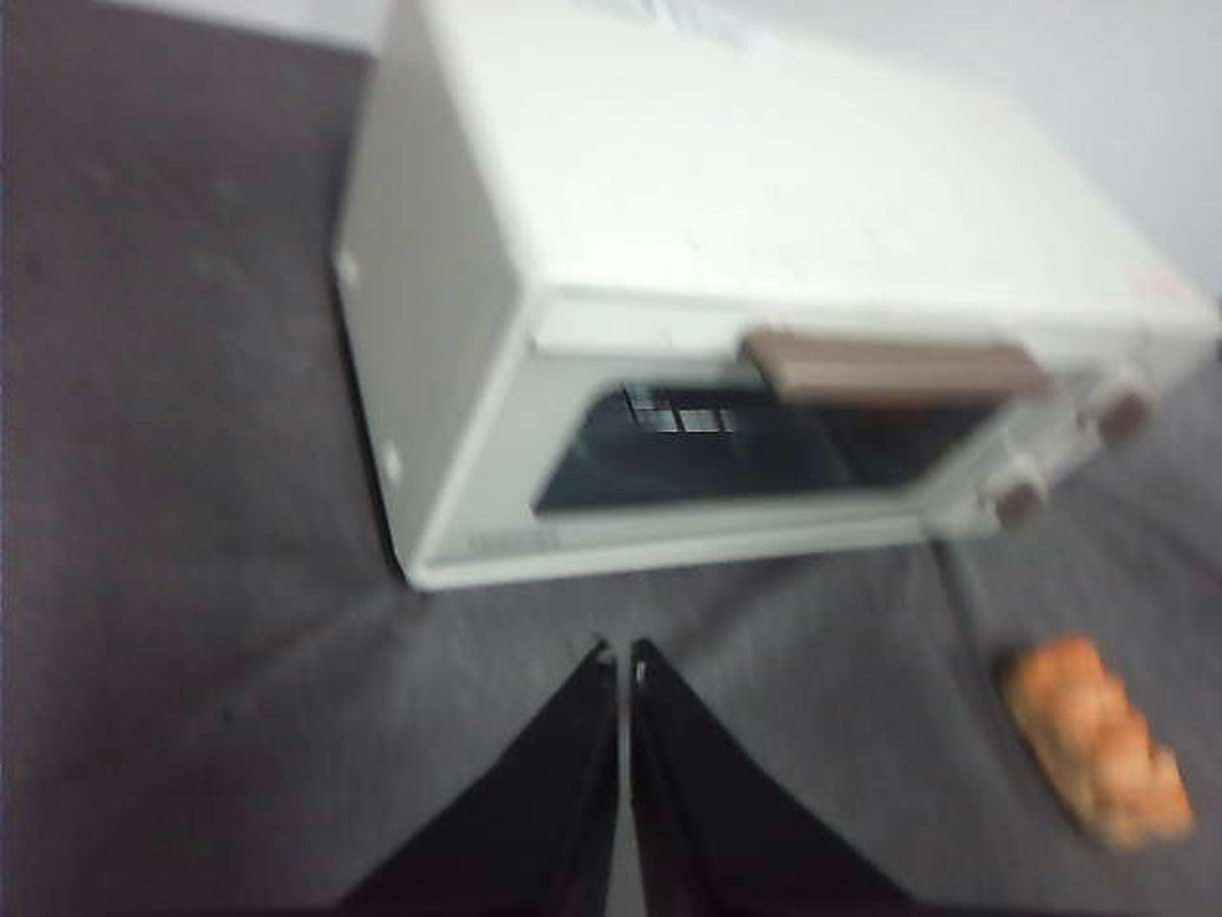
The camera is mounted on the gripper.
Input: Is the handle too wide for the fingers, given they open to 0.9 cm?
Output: yes
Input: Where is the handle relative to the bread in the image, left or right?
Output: left
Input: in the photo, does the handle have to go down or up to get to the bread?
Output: down
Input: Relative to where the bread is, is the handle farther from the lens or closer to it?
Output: closer
